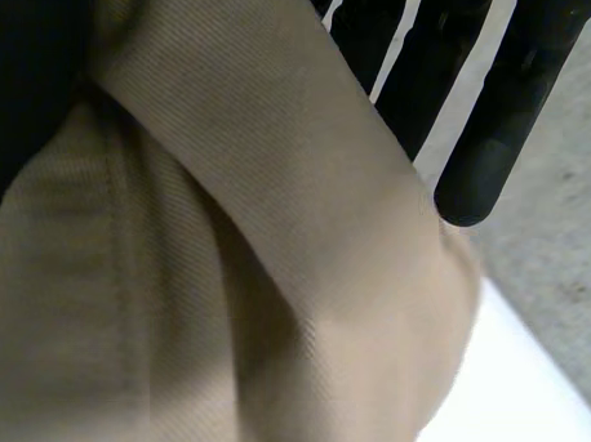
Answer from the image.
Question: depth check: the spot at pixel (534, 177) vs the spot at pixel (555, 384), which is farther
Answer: The more distant is the spot at pixel (534, 177).

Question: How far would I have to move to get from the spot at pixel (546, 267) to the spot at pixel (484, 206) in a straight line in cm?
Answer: The distance is about 54.0 centimeters.

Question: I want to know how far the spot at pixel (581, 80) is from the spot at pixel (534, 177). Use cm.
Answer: 12.7 centimeters

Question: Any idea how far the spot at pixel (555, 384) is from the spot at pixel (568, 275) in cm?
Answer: Looks like 14.8 centimeters.

